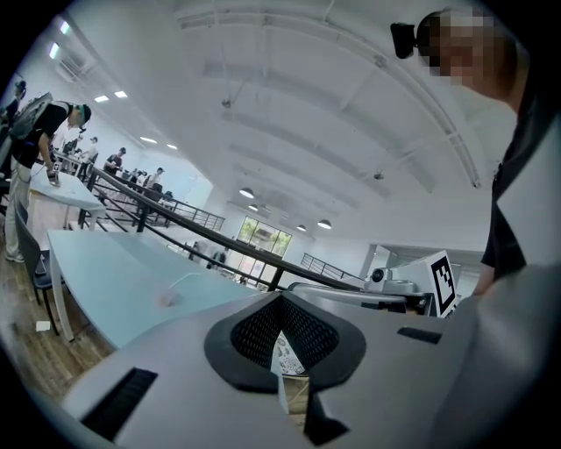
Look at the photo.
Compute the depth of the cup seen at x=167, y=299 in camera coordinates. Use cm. 43.0 cm.
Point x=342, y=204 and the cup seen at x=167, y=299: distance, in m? 5.621 m.
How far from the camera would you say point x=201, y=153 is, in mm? 3534 mm.
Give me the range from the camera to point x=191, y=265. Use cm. 86.1 cm.
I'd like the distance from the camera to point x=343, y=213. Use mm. 5678 mm.
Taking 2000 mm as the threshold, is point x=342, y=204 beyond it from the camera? Yes.
